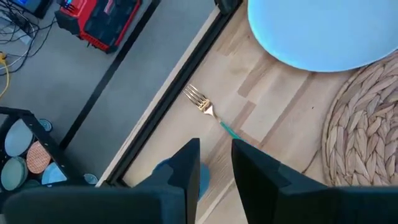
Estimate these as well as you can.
Fingertips to the fork at (213, 114), what's the distance?
10.8 inches
